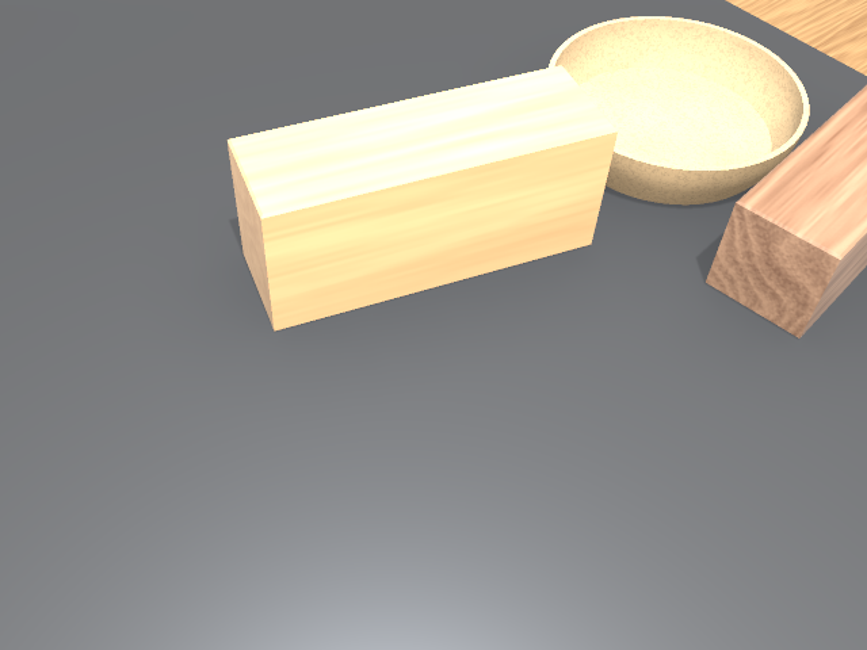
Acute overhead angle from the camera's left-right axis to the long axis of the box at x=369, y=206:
23°
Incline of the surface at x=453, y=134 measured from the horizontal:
0°
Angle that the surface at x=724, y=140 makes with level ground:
0°
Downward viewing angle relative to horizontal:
49°
